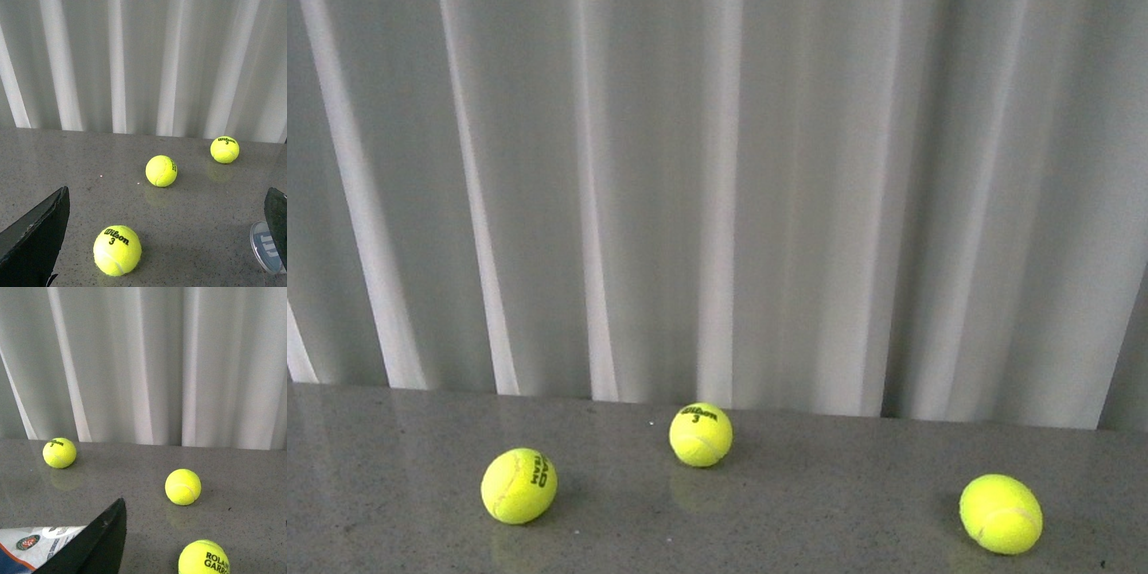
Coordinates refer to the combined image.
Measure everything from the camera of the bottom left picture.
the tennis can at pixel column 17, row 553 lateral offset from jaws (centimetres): 22.8 left
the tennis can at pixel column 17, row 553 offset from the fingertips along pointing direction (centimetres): 15.2
